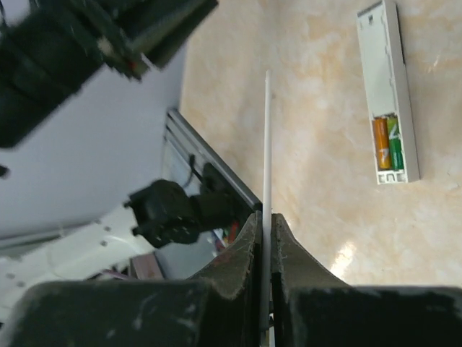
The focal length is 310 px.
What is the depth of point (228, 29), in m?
0.47
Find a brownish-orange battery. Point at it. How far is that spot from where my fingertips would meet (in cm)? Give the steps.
Where the fingertips would meet: at (268, 218), depth ~ 14.9 cm
Brownish-orange battery: at (379, 122), depth ~ 26.8 cm
Forward = object depth - fingertip depth = 26.8 - 14.9 = 11.9 cm
Right of the fingertips ~ 9.2 cm
Down from the fingertips ~ -6.6 cm
Total distance = sqrt(forward**2 + right**2 + down**2) = sqrt(11.9**2 + 9.2**2 + (-6.6)**2) = 16.4 cm
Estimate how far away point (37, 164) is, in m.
0.60
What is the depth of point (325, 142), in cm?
34.9
